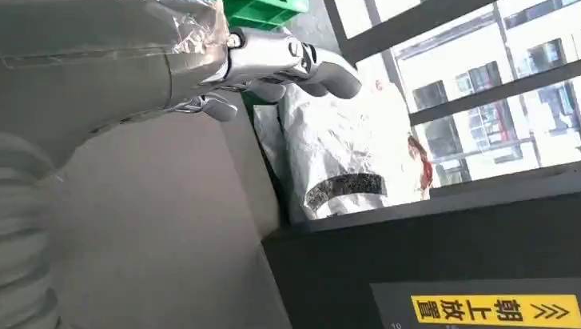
* **the spot at pixel (x=483, y=290) observed depth:** 20 centimeters
* **lens-to-spot at pixel (x=481, y=250) distance:** 20 centimeters
* **the spot at pixel (x=224, y=254) vs the spot at pixel (x=118, y=158) nearer camera:** the spot at pixel (x=118, y=158)
* **straight-line distance the spot at pixel (x=224, y=254) to the spot at pixel (x=483, y=290):** 17 centimeters
